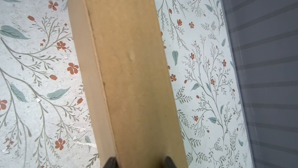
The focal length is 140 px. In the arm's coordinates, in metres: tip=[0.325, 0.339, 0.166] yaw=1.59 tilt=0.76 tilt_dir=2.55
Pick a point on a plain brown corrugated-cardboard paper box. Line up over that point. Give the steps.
Plain brown corrugated-cardboard paper box: pixel (130, 68)
Going straight down, the gripper lands at: (138, 164)
Error right in the picture: about -0.011 m
Error up in the picture: about 0.056 m
Picture right, in the arm's axes = (cos(yaw), sin(yaw)) = (cos(1.59), sin(1.59)) = (-0.019, 1.000)
Picture up, in the arm's axes = (-sin(yaw), cos(yaw)) = (-1.000, -0.019)
Move = error right * picture right + error up * picture up = -0.011 * (-0.019, 1.000) + 0.056 * (-1.000, -0.019) = (-0.056, -0.012) m
Target = tip + move = (0.325, 0.339) + (-0.056, -0.012) = (0.269, 0.327) m
Length of the move = sqrt((-0.056)^2 + (-0.012)^2) = 0.057 m
Lined up before the move (within 0.02 m)? 0.057 >= 0.02, so no
